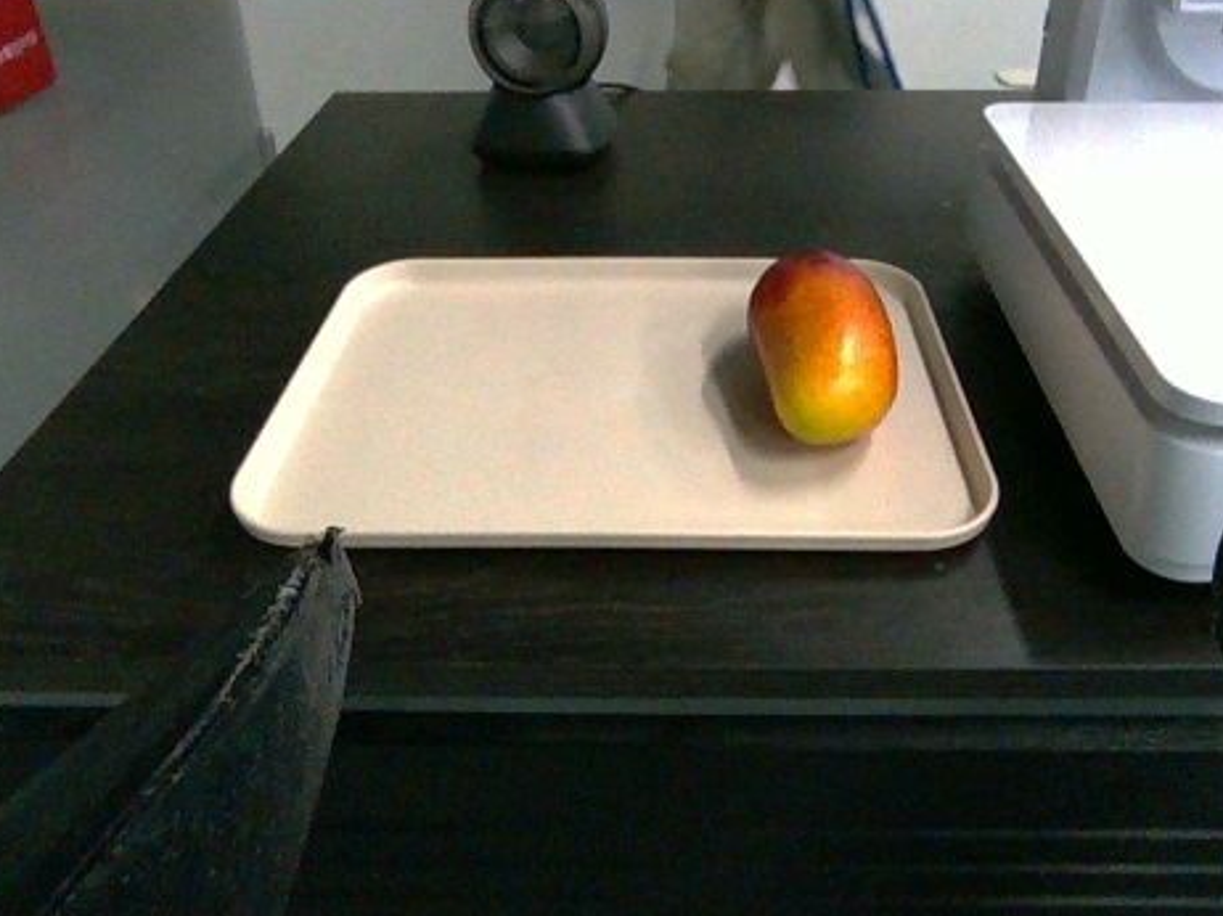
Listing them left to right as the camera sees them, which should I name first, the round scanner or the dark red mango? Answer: the round scanner
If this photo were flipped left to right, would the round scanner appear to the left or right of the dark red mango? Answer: right
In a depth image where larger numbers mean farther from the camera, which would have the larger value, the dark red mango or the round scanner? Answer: the round scanner
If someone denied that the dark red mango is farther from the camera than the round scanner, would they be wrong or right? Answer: right
